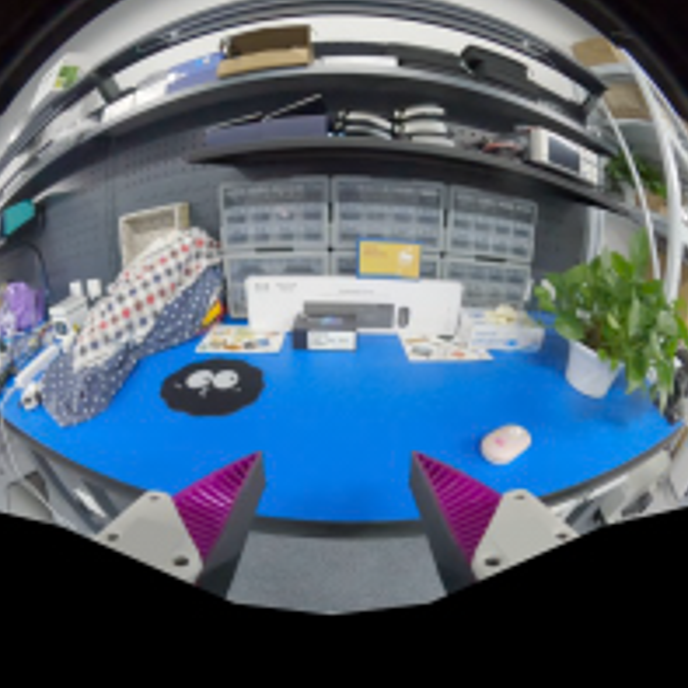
### Is the gap between the camera and the small light pinkish mouse seen at [504, 445] smaller than 7 in? Reply YES or NO.
NO.

### Camera distance of the round black dish seen at [207, 389]? Answer in a sentence.
The round black dish seen at [207, 389] sits about 21.1 in away.

### What is the distance between the camera and the spot at [462, 399]? Tell me briefly.
Depth: 20.7 in.

### which of the spot at [207, 144] and the spot at [476, 239] does the camera see from farther away
Answer in a sentence.
The spot at [476, 239] is the farther one.

### Tell me the distance from the viewpoint to the spot at [123, 333]. Tell me briefly.
Depth: 22.8 in.

